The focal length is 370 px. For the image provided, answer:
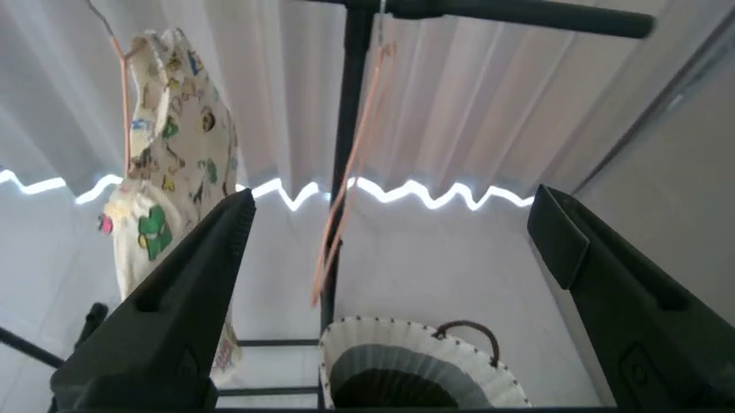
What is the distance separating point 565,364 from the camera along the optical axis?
50.81 inches

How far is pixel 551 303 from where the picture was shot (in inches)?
55.28

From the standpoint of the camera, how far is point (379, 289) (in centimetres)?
135.2

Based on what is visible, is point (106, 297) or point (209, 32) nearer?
point (209, 32)

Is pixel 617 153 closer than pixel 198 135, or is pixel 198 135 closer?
pixel 198 135

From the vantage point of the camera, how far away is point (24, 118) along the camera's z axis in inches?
45.39

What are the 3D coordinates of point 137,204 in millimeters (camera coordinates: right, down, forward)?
(-205, 1, 331)

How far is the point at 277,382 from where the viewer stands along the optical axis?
1.12 meters

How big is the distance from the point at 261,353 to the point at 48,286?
2.441 feet

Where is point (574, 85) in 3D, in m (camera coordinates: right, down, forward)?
(0.644, -0.363, 1.133)

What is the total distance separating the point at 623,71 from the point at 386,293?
102.9 cm

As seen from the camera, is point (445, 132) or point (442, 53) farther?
point (445, 132)

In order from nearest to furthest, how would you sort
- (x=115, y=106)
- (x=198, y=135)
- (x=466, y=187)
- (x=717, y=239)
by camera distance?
(x=198, y=135), (x=717, y=239), (x=115, y=106), (x=466, y=187)

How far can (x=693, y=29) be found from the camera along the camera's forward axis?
1004 millimetres

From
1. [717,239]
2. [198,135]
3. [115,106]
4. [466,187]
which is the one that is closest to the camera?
[198,135]

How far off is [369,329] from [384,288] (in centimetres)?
50.5

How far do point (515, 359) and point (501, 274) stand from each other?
1.023 ft

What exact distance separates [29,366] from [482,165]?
1600mm

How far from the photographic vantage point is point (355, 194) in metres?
1.53

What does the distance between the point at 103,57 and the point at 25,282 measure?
0.80 m

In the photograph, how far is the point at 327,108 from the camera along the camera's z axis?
117.4 centimetres

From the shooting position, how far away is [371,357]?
972 millimetres

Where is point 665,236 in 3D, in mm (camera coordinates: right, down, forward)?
(863, 98, 1053)
